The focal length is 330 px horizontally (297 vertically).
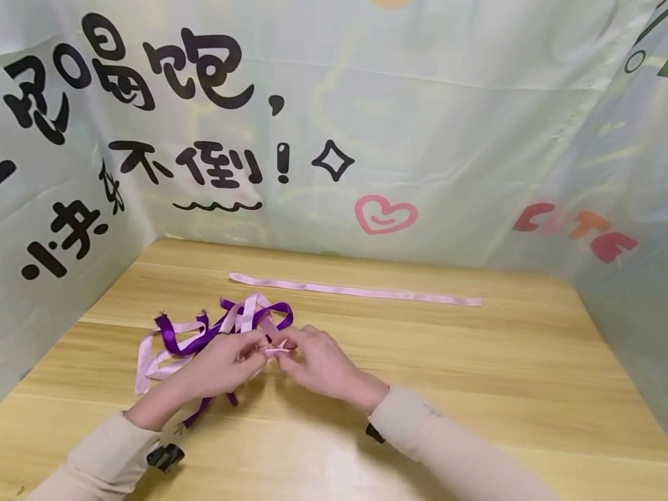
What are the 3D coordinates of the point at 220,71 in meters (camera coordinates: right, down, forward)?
(-0.158, -0.278, 0.466)

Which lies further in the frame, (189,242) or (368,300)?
(189,242)

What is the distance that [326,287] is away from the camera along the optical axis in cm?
69.8

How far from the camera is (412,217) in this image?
630mm

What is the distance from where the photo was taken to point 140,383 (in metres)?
0.53

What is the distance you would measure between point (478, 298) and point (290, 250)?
1.440 ft

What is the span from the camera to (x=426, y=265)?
0.77 metres

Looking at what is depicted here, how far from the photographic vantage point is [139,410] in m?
0.37

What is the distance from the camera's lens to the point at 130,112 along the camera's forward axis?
1.804 feet

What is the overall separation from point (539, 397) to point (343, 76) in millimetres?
623

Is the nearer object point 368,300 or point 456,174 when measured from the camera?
point 456,174

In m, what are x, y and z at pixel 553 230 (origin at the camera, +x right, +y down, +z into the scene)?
(0.452, -0.046, 0.644)

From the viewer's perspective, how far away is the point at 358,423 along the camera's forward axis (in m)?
0.49

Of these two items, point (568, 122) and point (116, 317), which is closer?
point (568, 122)

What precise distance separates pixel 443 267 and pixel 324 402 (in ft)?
1.44

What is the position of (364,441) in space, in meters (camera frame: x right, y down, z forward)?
(0.044, 0.306, 0.469)

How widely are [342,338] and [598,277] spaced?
55.7 centimetres

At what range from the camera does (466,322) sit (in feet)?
2.06

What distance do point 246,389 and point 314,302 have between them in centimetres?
21.0

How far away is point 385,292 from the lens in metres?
0.69

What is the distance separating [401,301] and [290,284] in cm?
23.5

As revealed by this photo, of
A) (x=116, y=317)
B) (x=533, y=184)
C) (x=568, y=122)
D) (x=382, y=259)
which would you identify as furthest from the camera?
(x=382, y=259)

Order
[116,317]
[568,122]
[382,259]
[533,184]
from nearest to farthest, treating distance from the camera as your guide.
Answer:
1. [568,122]
2. [533,184]
3. [116,317]
4. [382,259]
